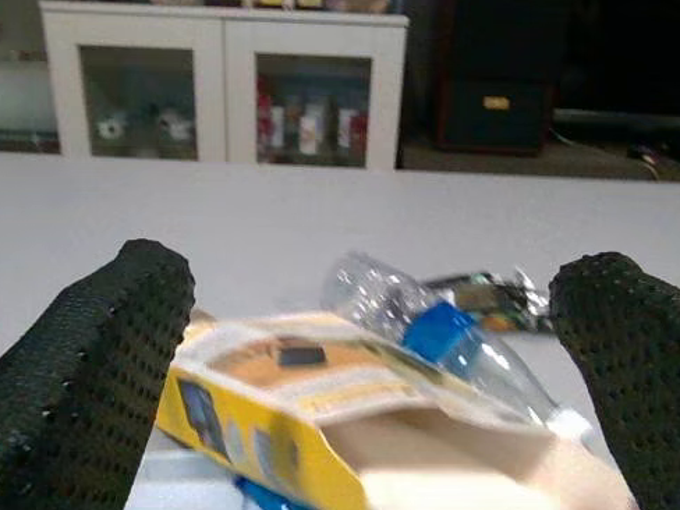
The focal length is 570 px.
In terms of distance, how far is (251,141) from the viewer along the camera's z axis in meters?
1.13

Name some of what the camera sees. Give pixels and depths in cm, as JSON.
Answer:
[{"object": "yellow carton", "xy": [351, 429], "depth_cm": 15.9}, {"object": "bottle", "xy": [429, 321], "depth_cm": 27.9}]

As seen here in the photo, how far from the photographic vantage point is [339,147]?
1167mm

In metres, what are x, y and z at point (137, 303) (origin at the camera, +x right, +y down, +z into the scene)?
(-0.028, 0.007, 0.078)

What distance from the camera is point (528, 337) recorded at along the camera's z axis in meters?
0.36

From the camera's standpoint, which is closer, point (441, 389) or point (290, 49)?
point (441, 389)

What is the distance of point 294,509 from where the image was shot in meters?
0.19

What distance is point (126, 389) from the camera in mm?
76

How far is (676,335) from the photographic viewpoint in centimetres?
7.2

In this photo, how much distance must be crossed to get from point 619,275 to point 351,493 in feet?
0.30

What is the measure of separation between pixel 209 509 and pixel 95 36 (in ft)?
3.55

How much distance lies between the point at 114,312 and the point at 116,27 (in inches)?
44.96

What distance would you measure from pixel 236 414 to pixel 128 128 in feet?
3.64

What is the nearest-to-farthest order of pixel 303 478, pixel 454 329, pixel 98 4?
pixel 303 478 → pixel 454 329 → pixel 98 4

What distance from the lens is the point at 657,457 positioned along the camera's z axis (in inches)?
3.06

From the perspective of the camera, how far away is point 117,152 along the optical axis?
1.19 meters

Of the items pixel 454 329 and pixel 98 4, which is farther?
pixel 98 4

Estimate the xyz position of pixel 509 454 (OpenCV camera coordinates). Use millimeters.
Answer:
(50, 59, 171)
